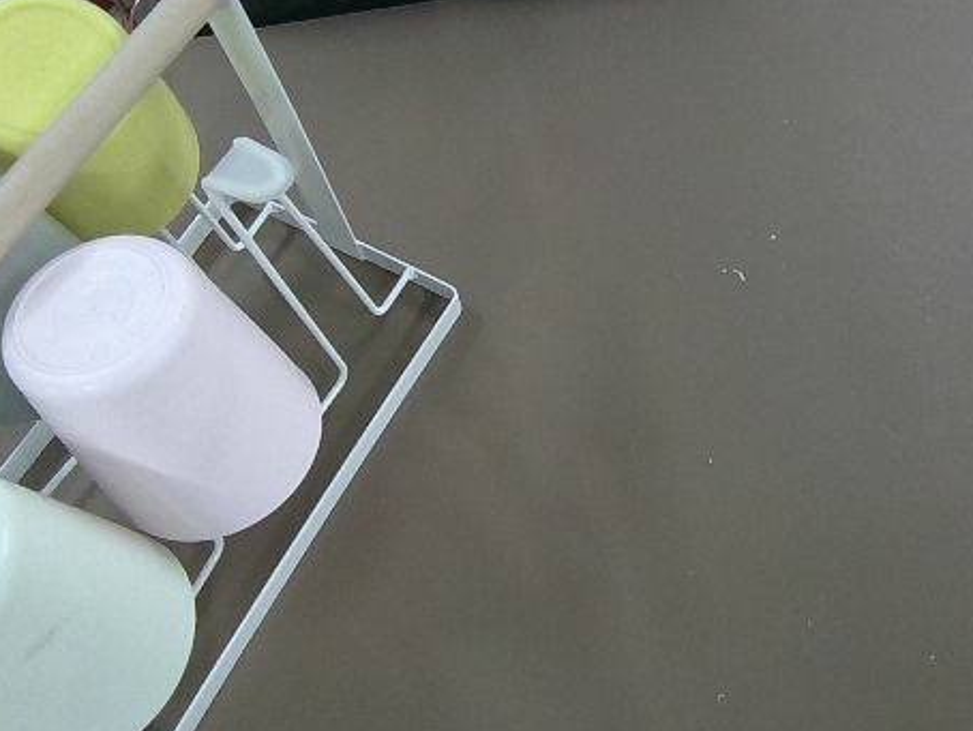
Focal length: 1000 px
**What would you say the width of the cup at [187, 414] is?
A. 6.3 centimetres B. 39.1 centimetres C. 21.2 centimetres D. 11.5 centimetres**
A

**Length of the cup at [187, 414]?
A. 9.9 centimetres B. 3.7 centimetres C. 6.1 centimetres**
A

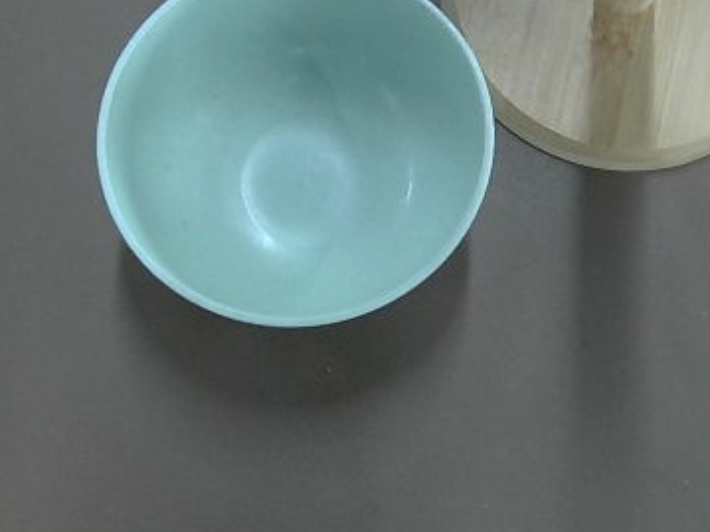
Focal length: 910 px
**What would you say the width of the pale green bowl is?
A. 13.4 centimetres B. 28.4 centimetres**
A

